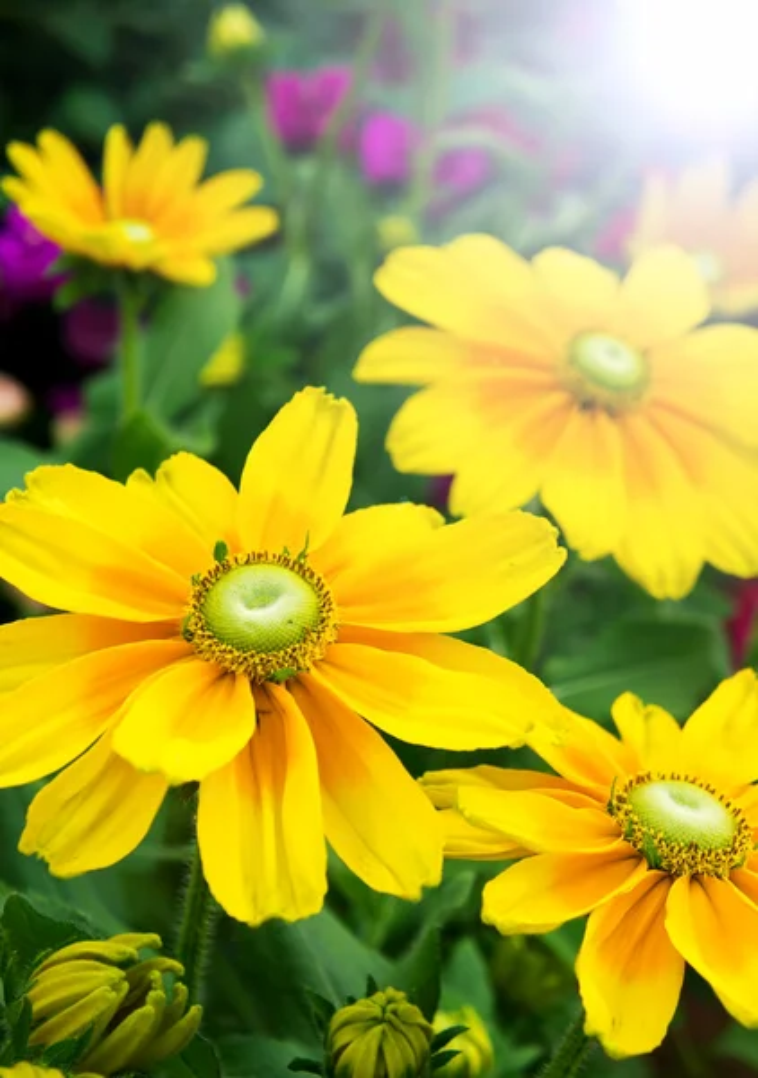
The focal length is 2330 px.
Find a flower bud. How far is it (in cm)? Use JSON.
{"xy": [112, 1005], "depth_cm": 32.2}
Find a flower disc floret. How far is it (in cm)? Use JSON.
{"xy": [261, 615], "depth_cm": 34.5}
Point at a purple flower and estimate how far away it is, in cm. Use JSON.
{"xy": [304, 103], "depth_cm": 76.4}
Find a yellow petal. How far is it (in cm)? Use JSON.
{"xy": [448, 574], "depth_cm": 35.5}
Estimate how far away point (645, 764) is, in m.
0.371
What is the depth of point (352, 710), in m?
0.344
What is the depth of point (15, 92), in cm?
86.5
